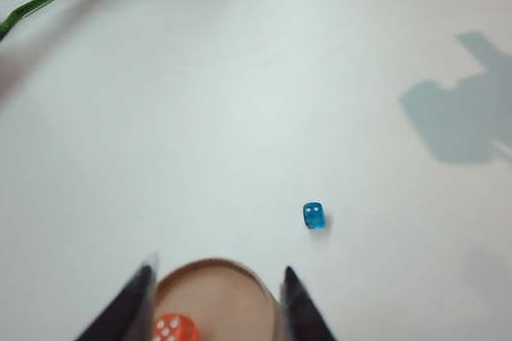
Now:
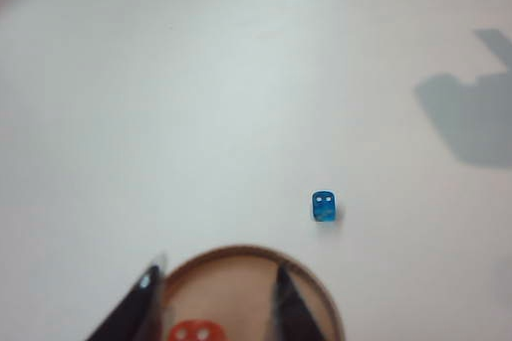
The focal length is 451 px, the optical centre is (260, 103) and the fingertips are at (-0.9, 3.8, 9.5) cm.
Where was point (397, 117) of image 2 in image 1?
[383, 127]
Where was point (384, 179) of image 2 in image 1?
[368, 185]
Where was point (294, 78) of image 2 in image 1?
[290, 98]
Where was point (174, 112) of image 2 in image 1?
[187, 140]
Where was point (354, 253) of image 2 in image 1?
[340, 254]
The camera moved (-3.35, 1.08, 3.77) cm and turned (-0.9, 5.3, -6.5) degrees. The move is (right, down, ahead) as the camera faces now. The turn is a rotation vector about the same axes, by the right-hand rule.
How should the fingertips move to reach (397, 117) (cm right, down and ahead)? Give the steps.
In image 1: (383, 127)
Lens distortion: small
Without the rotation = (383, 127) rotated by (0.9, -5.3, 6.5) degrees = (336, 131)
Disparity in x = 336 - 397 = -61 px
Pixels from centre = 336 - 260 = 76 px
Depth = (focal length * move right - pixels from centre * move ahead) / disparity = (451 * (-3.35) - 76 * 3.77) / (-61) = (-1510.85 - 286.52) / (-61) = -1797.37 / (-61) = 29.5 cm
Right of the camera = (x - centre x) * depth / focal length = (397 - 260) * 29.5 / 451 = 9.0 cm
Down from the camera = (y - centre y) * depth / focal length = (117 - 103) * 29.5 / 451 = 0.9 cm
From the fingertips = (right, down, depth) - fingertips = (9.0, 0.9, 29.5) - (-0.9, 3.8, 9.5) = (9.9, -2.9, 20.0) cm
Would closing now pinch that exact spot? no
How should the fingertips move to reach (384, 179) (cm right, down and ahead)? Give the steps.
In image 1: (368, 185)
Lens distortion: small
Without the rotation = (368, 185) rotated by (0.9, -5.3, 6.5) degrees = (315, 186)
Disparity in x = 315 - 384 = -69 px
Pixels from centre = 315 - 260 = 55 px
Depth = (focal length * move right - pixels from centre * move ahead) / disparity = (451 * (-3.35) - 55 * 3.77) / (-69) = (-1510.85 - 207.35) / (-69) = -1718.2 / (-69) = 24.9 cm
Right of the camera = (x - centre x) * depth / focal length = (384 - 260) * 24.9 / 451 = 6.8 cm
Down from the camera = (y - centre y) * depth / focal length = (179 - 103) * 24.9 / 451 = 4.2 cm
From the fingertips = (right, down, depth) - fingertips = (6.8, 4.2, 24.9) - (-0.9, 3.8, 9.5) = (7.7, 0.4, 15.4) cm
Would closing now pinch that exact spot? no
